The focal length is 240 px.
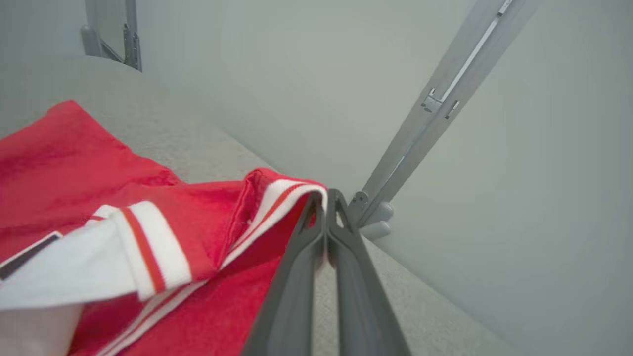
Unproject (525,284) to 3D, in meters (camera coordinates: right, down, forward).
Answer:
(0.430, 0.221, 0.481)

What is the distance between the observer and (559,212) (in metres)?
0.408

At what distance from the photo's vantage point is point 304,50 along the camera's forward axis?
1.767 feet

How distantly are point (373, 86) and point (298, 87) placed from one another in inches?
7.22

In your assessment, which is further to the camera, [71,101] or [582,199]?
[582,199]

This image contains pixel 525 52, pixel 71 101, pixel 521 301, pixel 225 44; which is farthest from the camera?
pixel 225 44

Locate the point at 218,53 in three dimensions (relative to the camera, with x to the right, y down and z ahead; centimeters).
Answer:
(-27.4, -34.7, 68.2)

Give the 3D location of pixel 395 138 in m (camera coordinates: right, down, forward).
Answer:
(0.167, -0.079, 0.507)

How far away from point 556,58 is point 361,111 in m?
0.316

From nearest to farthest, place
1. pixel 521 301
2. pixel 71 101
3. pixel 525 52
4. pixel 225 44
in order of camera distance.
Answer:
pixel 71 101 → pixel 525 52 → pixel 521 301 → pixel 225 44

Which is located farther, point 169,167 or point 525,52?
point 525,52

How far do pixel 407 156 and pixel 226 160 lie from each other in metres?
0.369

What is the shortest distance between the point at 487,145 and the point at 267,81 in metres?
0.506

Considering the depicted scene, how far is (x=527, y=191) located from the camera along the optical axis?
16.66 inches

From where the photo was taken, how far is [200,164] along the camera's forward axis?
0.299 metres

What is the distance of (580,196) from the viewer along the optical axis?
383 mm

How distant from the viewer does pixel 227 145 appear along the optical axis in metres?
0.357

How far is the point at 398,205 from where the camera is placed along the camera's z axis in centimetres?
57.7

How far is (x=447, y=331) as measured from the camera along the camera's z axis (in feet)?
0.840

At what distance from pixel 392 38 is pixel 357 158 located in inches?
9.84

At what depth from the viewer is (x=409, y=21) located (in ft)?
1.370

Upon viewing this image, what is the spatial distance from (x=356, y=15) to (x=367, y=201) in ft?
1.316

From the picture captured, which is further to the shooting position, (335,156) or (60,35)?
(60,35)
